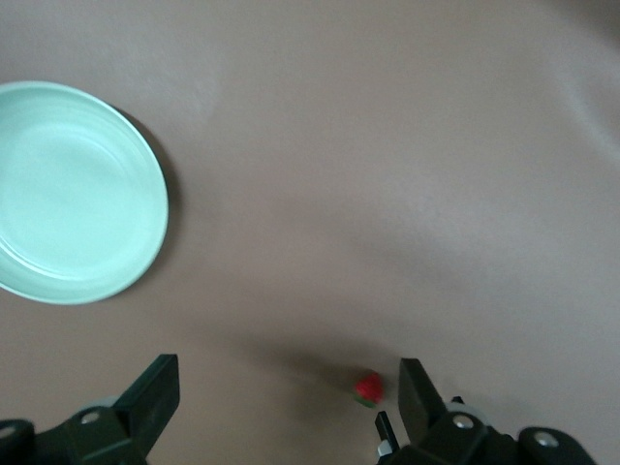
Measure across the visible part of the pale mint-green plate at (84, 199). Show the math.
Physical size ≈ 19.3 cm
Opposite edges: (83, 92), (83, 302)
Size in pixels = 302 - 92 = 210 px
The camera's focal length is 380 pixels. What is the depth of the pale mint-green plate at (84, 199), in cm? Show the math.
Depth = focal length × physical size / size in pixels = 380 × 19.3 / 210 = 34.9 cm
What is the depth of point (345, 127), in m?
0.37
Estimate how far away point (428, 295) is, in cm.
41.7
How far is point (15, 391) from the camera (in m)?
0.40
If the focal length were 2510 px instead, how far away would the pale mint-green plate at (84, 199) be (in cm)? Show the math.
Depth = focal length × physical size / size in pixels = 2510 × 19.3 / 210 = 230.7 cm
